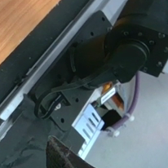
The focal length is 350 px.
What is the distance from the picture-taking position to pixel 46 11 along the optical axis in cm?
49.0

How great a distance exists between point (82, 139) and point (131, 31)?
161 millimetres

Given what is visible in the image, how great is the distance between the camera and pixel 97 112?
0.516 m

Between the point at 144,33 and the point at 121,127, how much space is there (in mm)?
189

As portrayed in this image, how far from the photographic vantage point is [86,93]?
0.498 meters

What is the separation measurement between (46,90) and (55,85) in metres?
0.015

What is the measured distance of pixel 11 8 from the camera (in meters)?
0.445

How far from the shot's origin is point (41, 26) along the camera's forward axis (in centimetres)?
48.8

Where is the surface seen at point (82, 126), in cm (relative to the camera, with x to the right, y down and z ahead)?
(-0.4, 5.7, 48.6)

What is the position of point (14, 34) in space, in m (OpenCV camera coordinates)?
(-0.087, -0.062, 0.439)

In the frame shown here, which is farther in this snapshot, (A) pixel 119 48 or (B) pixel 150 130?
(B) pixel 150 130

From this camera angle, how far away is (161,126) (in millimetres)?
626

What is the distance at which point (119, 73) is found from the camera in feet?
1.429

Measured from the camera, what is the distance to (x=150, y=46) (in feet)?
1.319

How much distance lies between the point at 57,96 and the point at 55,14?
131mm

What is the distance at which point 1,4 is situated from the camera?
0.432 metres

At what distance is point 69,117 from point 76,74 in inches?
2.27

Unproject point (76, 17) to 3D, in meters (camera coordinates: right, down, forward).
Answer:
(-0.014, -0.099, 0.545)
